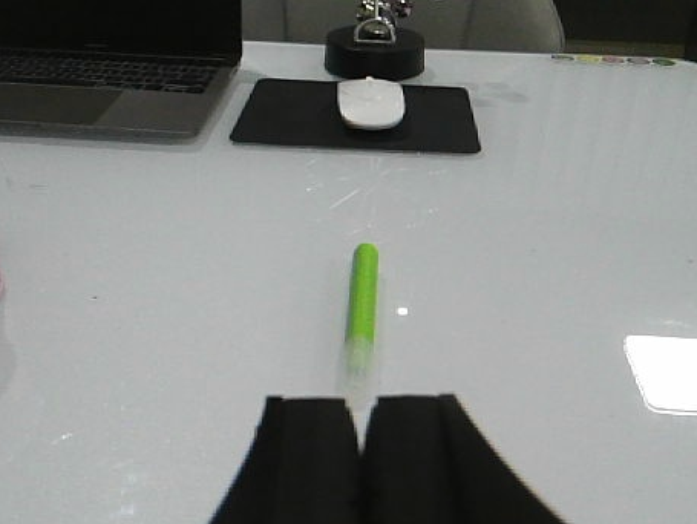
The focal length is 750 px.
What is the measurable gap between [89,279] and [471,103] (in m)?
0.41

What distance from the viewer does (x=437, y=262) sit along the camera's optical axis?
0.47 meters

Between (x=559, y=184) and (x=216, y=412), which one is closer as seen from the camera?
(x=216, y=412)

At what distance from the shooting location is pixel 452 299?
43.6cm

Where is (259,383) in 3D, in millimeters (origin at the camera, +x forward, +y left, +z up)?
(370, 43, -60)

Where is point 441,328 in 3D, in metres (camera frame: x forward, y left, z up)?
(0.413, -0.051, -0.036)

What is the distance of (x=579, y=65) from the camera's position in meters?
0.83

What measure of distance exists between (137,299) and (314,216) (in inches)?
5.58

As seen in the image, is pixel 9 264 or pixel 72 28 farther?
pixel 72 28

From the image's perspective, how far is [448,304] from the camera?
43.3 centimetres

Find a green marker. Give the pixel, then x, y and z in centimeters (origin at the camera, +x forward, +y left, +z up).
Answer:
[362, 302], at (40.9, -0.7, -2.2)

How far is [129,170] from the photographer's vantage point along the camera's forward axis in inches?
22.31

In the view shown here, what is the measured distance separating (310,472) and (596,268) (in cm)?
40.7

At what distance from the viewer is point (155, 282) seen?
1.448 feet

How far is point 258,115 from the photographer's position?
669 mm

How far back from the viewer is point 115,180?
21.79 inches

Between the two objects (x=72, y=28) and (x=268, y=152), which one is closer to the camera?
(x=268, y=152)

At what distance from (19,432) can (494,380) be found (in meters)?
0.22
